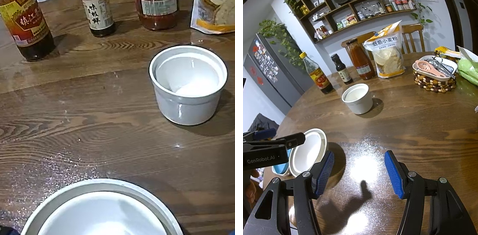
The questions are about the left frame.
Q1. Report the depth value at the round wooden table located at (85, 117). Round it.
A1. 34cm

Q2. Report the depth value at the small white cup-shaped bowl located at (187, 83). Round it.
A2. 32cm

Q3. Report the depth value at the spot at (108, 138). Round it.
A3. 31cm

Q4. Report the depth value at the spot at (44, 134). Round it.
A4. 34cm

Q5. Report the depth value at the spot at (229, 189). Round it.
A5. 25cm

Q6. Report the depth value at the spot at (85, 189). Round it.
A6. 22cm

